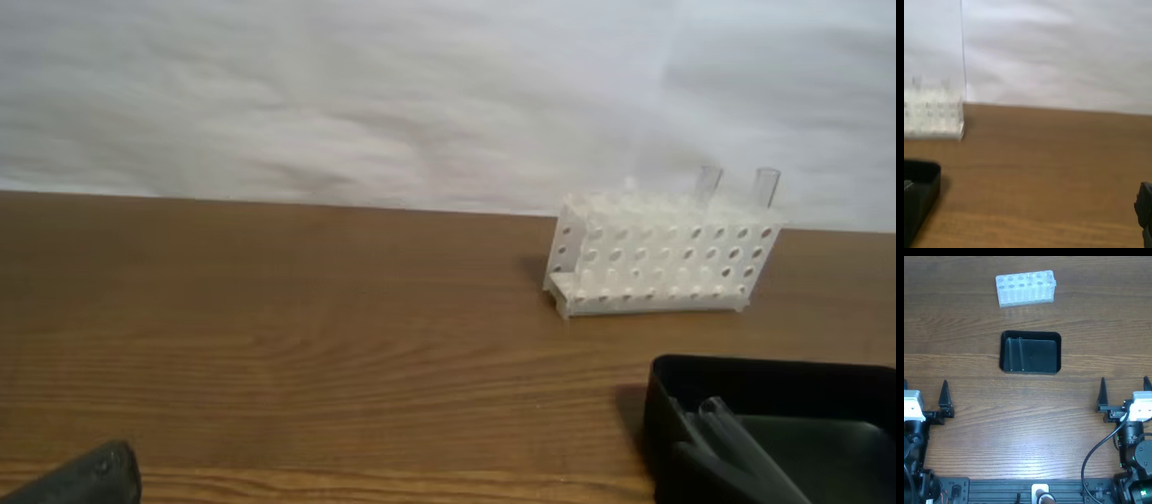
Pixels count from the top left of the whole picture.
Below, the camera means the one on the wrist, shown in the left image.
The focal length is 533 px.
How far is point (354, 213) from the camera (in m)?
0.614
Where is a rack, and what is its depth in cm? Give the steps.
Position in the image: (667, 261)
Opposite edges: (552, 244), (776, 237)
Span in pixels = √((776 - 552)² + (244 - 237)²) = 224 px
Actual span ≈ 18.4 cm
Distance = focal length · actual span / span in pixels = 533 · 18.4 / 224 = 43.8 cm
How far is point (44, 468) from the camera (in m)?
0.301
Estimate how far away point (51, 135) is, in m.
0.600
